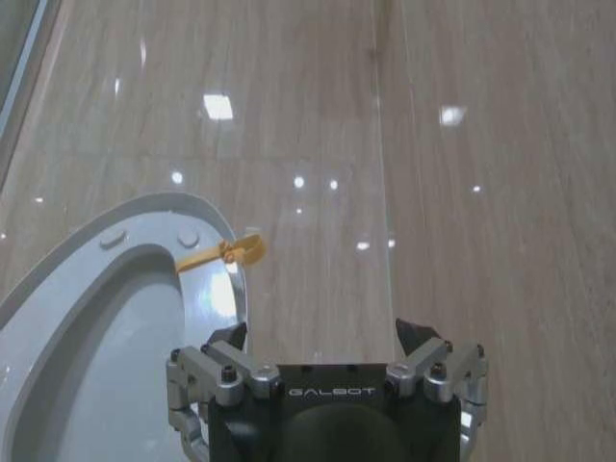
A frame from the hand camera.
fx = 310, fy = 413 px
[INFO] greater camera distance (the surface at 373,308, the surface at 174,24): The surface at 174,24
[INFO] 3D dist the surface at 584,162 to the surface at 373,308: 50.1 cm
[INFO] the surface at 252,29 observed depth: 98.6 cm
